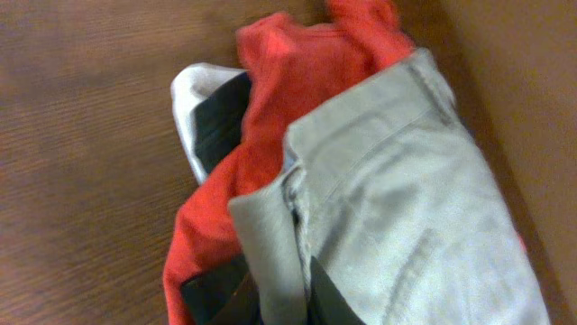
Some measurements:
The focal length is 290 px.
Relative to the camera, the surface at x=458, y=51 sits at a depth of 37 cm.
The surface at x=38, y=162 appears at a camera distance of 16 cm.
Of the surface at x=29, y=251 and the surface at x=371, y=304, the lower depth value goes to the surface at x=29, y=251.
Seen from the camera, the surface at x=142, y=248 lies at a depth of 17 cm.
